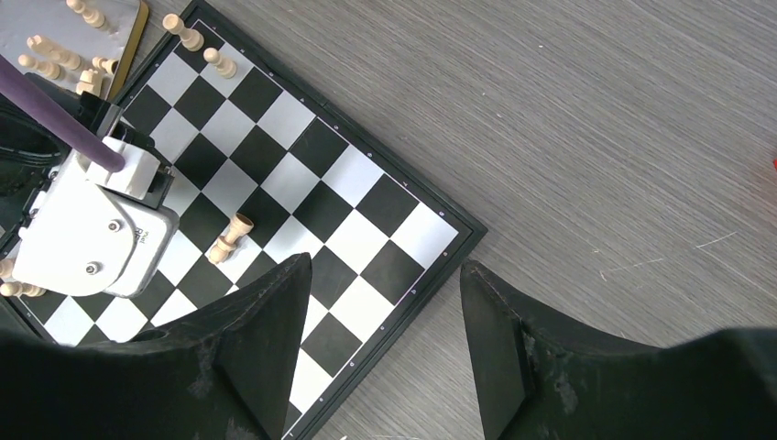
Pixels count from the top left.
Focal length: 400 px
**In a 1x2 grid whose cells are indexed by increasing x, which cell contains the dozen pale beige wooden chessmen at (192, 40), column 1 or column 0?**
Column 0

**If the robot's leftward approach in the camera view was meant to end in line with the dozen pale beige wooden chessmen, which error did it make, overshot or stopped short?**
Stopped short

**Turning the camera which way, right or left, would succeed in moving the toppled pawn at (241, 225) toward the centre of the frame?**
Left

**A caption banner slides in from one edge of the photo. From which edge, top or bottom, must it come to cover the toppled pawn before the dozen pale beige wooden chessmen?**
Bottom

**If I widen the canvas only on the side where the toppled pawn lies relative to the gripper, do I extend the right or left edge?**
Left

